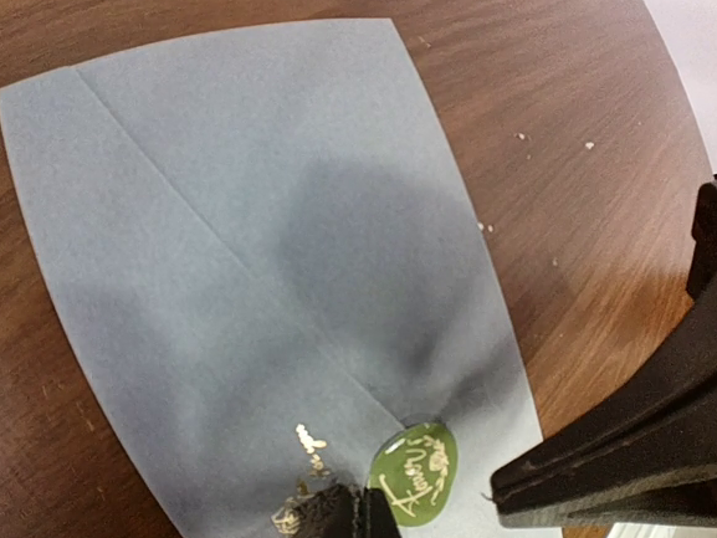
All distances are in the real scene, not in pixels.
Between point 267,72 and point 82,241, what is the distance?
0.191 ft

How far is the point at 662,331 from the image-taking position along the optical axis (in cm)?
21.3

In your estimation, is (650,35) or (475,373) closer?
(475,373)

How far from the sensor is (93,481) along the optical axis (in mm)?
65

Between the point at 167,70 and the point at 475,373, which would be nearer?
the point at 167,70

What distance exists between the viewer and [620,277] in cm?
18.1

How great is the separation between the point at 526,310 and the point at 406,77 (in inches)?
3.37

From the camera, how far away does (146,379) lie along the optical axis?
73mm

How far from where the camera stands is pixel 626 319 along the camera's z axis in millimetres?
181

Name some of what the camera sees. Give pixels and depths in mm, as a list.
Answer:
- green sticker (416, 472): 101 mm

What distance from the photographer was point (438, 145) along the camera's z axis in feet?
0.39

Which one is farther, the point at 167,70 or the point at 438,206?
the point at 438,206

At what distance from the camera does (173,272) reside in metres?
0.08

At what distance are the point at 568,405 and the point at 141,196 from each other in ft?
0.53

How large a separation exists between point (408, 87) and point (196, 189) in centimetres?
7.0

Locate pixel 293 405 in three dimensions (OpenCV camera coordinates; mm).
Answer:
(-14, 30, 87)

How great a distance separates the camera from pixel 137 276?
0.244 feet

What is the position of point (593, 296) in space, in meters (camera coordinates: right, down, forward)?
(0.102, 0.011, 0.162)
